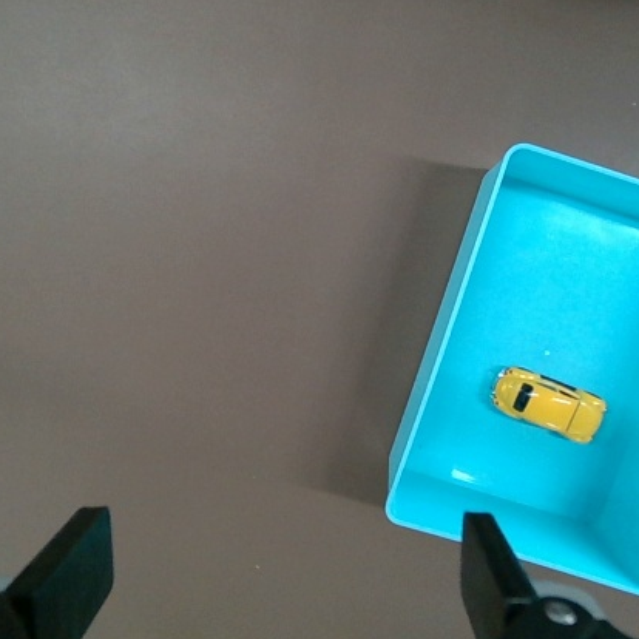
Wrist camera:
From fingertips to the bin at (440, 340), what's the distance?
A) 0.330 m B) 0.037 m C) 0.076 m D) 0.159 m

A)

From fingertips to the car, what's the distance?
A) 0.712 m B) 0.427 m

B)

